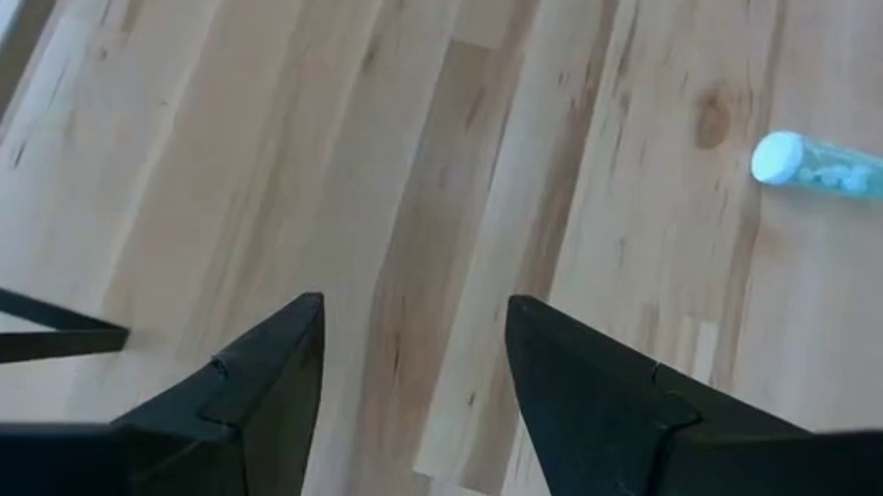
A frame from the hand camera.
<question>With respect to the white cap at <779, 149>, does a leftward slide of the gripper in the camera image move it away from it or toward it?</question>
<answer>away from it</answer>
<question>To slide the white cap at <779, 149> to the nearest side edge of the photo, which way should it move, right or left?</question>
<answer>right</answer>
